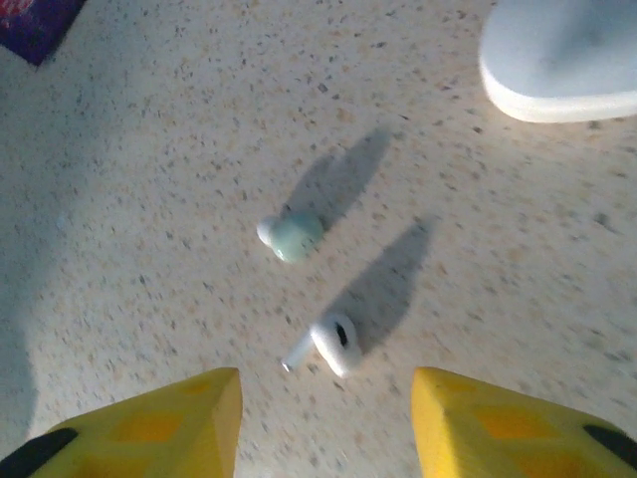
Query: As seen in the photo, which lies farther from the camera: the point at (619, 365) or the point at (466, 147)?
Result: The point at (466, 147).
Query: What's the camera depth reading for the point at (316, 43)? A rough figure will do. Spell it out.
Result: Seventeen centimetres.
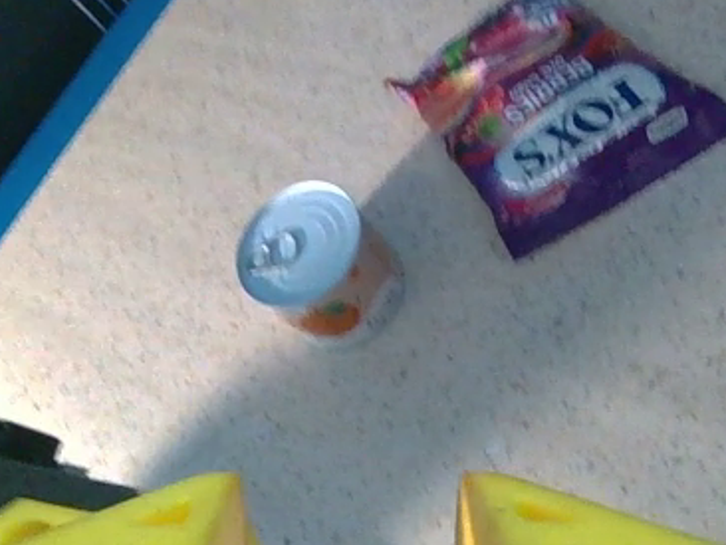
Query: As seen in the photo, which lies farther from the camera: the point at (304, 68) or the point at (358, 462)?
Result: The point at (304, 68).
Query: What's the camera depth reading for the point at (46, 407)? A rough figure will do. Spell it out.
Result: Fifty-three centimetres.
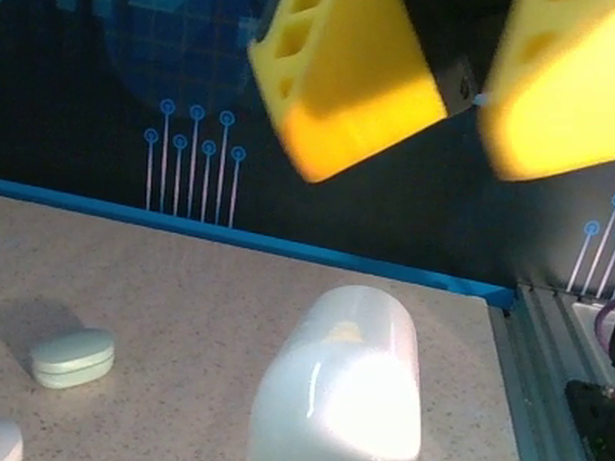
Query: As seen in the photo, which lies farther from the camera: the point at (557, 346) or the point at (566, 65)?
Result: The point at (557, 346).
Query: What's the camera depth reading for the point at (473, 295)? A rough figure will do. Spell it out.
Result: Seventy-two centimetres.
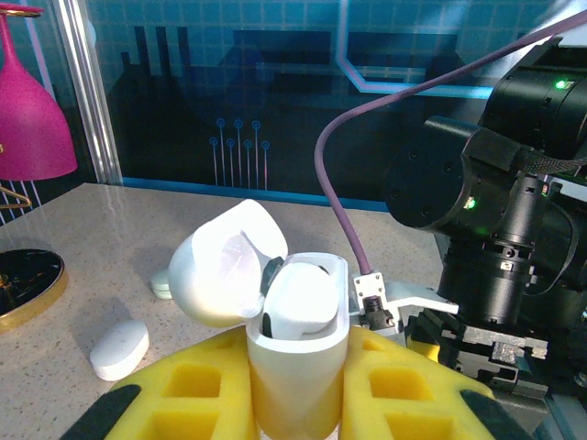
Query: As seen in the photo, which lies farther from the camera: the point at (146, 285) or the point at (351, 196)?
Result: The point at (351, 196).
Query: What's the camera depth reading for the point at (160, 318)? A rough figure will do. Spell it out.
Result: Forty centimetres.
